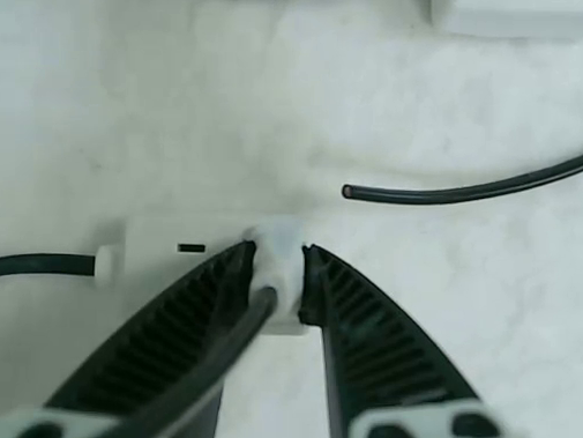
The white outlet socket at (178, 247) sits 5.5 inches from the camera.
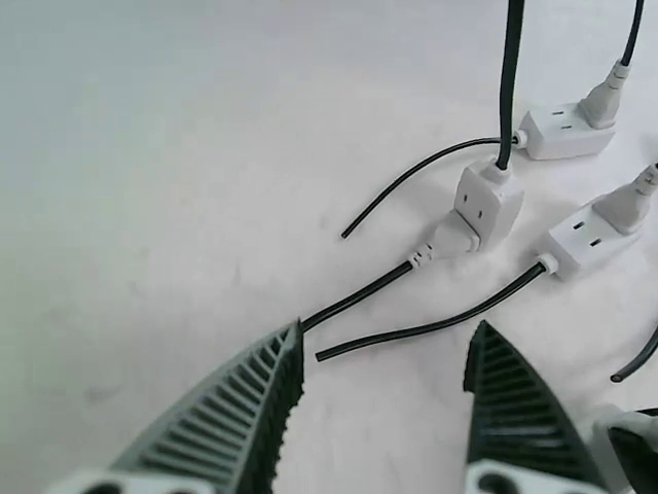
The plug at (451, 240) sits 8.8 inches from the camera.
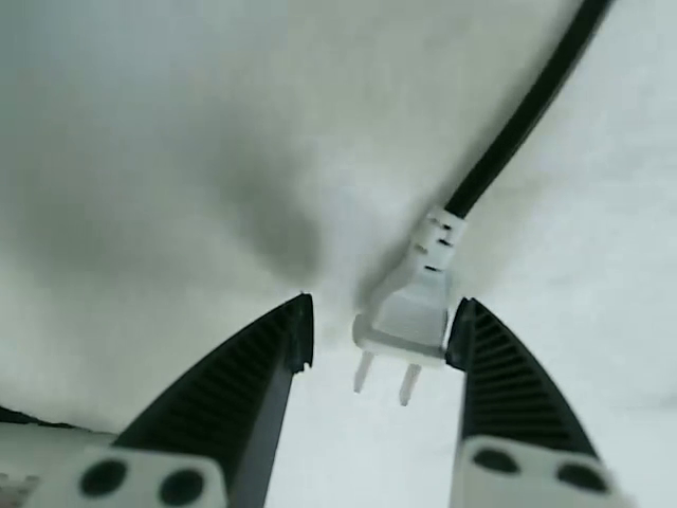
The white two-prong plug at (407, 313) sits 4.8 inches from the camera.
